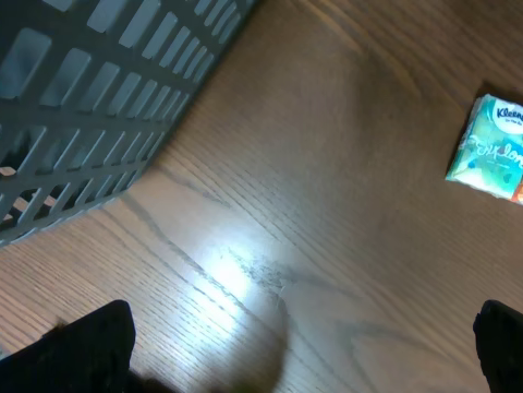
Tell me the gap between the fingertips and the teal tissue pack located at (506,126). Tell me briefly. About 26.6 centimeters straight-line.
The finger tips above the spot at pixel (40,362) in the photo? Yes.
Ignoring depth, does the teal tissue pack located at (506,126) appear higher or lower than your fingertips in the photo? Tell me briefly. The teal tissue pack located at (506,126) is higher in the photo.
